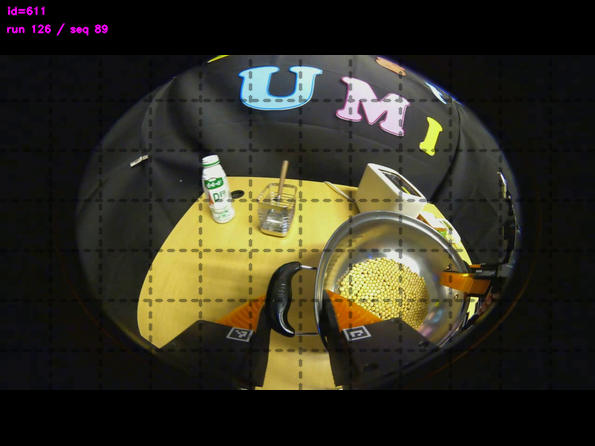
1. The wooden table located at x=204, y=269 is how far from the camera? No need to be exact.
Approx. 26 cm
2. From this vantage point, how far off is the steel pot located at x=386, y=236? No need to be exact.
Approx. 22 cm
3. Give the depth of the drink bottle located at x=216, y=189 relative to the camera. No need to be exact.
Approx. 28 cm
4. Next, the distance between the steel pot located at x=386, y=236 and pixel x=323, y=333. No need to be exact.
Approx. 20 cm
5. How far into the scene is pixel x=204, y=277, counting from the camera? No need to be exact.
Approx. 24 cm
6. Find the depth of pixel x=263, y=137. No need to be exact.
Approx. 50 cm
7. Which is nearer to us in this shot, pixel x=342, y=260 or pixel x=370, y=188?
Pixel x=342, y=260
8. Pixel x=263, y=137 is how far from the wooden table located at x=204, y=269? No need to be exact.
Approx. 57 cm
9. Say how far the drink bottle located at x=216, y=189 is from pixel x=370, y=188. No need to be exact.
Approx. 41 cm
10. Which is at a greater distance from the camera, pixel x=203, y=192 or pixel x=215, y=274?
Pixel x=203, y=192
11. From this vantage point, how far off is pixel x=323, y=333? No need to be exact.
Approx. 8 cm
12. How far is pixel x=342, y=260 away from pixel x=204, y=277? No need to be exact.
Approx. 26 cm
